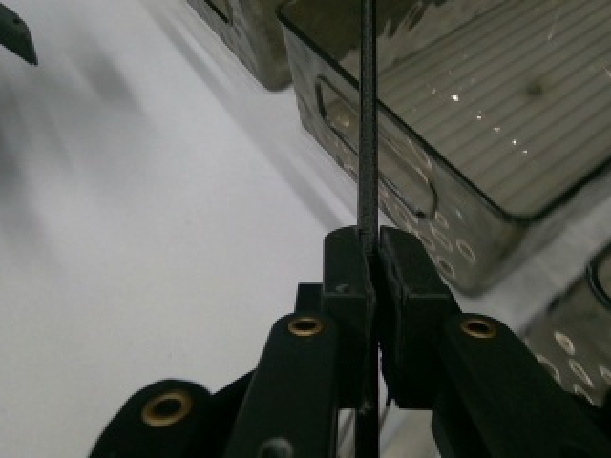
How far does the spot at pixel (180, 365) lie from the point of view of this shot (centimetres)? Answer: 19.9
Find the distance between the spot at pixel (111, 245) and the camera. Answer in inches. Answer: 9.4
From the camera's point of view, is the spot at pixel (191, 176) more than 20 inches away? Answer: No
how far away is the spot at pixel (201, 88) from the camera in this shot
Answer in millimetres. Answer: 291
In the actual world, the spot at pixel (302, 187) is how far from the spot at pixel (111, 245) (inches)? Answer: 4.4
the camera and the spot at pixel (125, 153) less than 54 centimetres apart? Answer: Yes
